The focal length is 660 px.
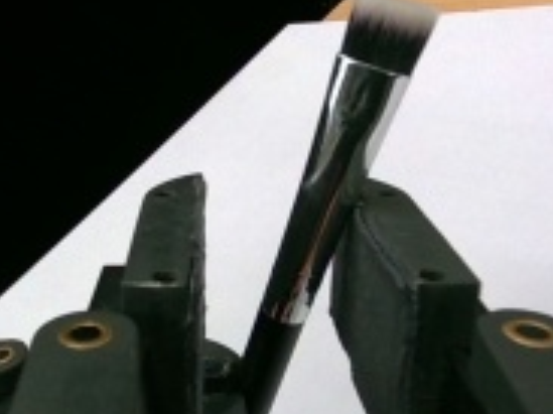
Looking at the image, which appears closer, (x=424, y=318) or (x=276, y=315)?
(x=424, y=318)

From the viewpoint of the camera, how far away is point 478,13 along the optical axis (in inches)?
18.82

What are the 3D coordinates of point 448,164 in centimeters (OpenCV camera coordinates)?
(9.3, -2.3, 36.9)

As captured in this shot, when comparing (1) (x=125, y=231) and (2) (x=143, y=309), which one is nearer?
(2) (x=143, y=309)

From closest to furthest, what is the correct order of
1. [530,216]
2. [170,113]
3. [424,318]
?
[424,318], [530,216], [170,113]

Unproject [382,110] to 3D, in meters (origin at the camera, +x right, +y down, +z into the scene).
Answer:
(0.013, -0.012, 0.084)

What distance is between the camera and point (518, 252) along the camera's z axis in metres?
0.303

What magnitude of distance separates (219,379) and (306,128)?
0.372m

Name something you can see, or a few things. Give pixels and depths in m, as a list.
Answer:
- makeup brush (327,182): 0.087 m

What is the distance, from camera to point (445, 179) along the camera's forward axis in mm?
362

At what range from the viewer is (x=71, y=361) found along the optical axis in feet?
0.214

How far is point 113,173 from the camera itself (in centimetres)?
139.5

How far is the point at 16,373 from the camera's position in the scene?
0.406 feet

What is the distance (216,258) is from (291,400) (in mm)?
127

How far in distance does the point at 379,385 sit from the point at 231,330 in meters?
0.272

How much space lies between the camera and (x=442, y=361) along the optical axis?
7.6 cm

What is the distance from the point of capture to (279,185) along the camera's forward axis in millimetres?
432

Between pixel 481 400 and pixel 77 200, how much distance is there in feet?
4.414
